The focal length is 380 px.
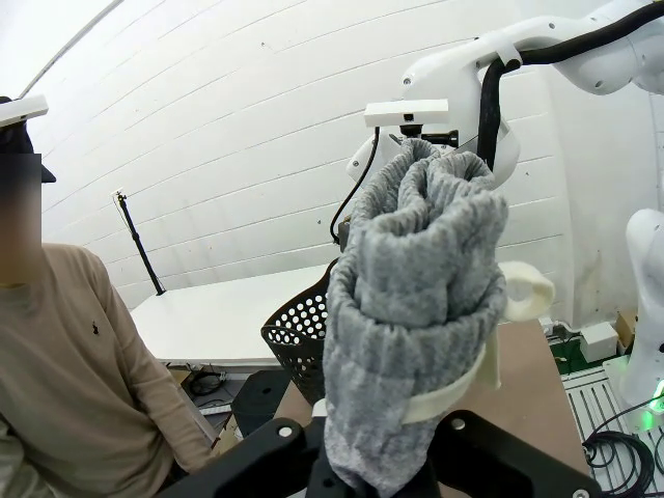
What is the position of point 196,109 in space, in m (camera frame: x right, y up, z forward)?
(-0.690, 0.736, 1.736)

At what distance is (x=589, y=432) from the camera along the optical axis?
0.57m

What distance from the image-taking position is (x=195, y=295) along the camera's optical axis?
5.168ft

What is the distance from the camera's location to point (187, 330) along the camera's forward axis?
1265mm

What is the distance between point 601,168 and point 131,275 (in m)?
2.77

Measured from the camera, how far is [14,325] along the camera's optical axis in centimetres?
39.6

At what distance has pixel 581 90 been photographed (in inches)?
48.21

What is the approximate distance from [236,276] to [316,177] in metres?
0.76

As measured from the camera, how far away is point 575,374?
727 millimetres

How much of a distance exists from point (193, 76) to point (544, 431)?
1.97 meters

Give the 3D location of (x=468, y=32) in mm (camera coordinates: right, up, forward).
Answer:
(586, 947, 1339)

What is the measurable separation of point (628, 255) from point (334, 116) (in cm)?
155.2

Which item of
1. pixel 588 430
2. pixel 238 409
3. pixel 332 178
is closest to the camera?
pixel 588 430

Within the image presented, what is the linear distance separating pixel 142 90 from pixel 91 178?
729 mm

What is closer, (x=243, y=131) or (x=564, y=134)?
(x=564, y=134)

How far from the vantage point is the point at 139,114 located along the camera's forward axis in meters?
1.81

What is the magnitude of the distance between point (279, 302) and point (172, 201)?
1117 millimetres

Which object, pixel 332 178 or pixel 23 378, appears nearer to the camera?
pixel 23 378

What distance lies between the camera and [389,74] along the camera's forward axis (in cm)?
149.0

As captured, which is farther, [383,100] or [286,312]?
[383,100]

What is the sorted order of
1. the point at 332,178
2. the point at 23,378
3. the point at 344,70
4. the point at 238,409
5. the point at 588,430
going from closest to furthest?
the point at 23,378 → the point at 588,430 → the point at 238,409 → the point at 344,70 → the point at 332,178

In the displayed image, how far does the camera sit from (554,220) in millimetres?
1486

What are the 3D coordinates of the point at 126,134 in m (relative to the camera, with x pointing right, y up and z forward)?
(-1.195, 0.693, 1.879)
